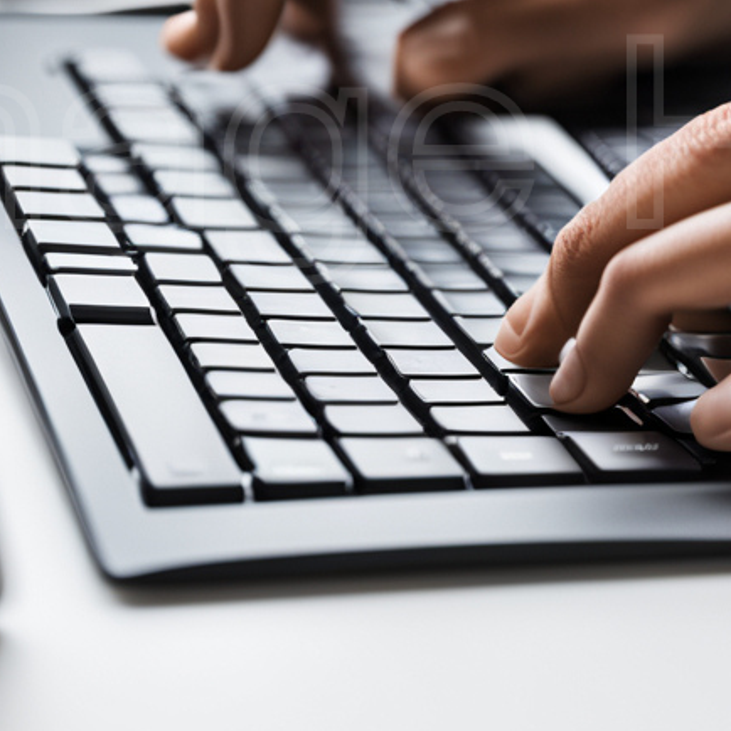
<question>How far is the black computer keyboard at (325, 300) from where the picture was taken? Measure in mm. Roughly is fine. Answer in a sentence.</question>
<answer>It's roughly 765 millimetres from the lens.</answer>
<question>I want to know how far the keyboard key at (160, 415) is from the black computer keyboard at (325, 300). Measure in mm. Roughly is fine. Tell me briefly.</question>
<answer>Approximately 78 millimetres.</answer>
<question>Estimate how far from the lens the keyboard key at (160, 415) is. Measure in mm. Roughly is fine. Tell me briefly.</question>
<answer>About 697 millimetres from the camera.</answer>
